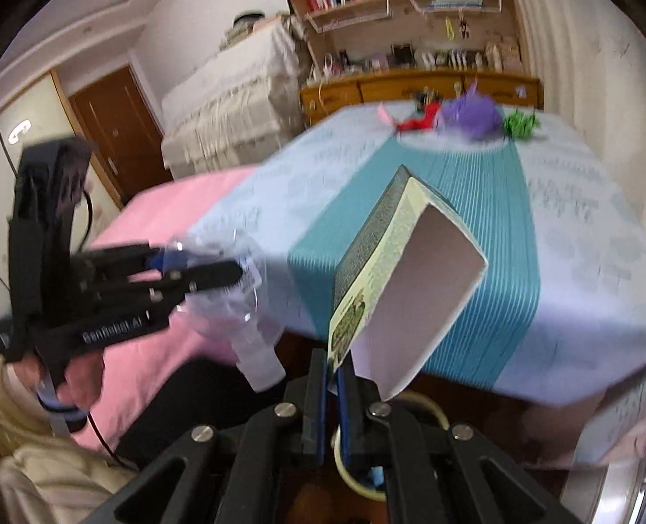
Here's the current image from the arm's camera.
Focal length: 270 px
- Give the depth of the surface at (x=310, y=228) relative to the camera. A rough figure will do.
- It's roughly 29 centimeters from the lens.
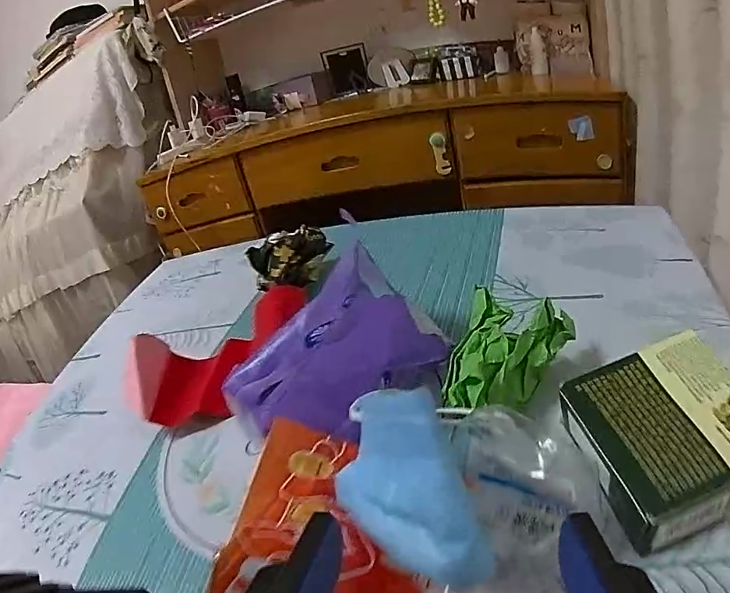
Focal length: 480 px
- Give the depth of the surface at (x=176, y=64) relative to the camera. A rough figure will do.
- It's roughly 124 centimeters from the lens.
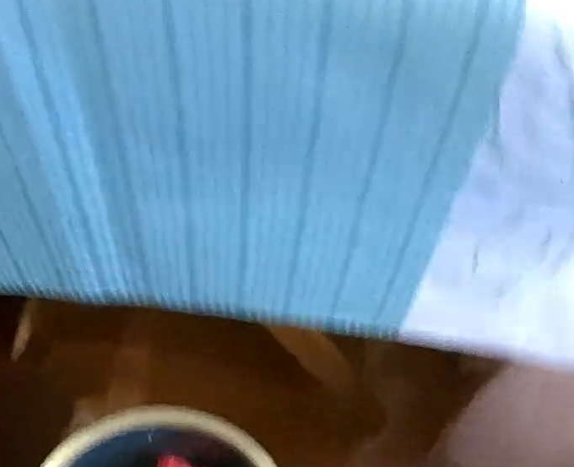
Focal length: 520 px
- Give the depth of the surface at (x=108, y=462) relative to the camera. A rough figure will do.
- It's roughly 44 centimeters from the lens.
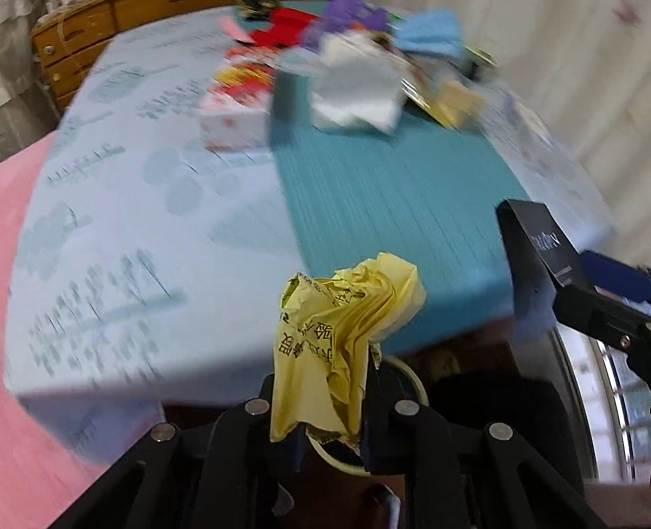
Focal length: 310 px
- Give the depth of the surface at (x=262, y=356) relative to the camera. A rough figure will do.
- It's roughly 16 centimeters from the lens.
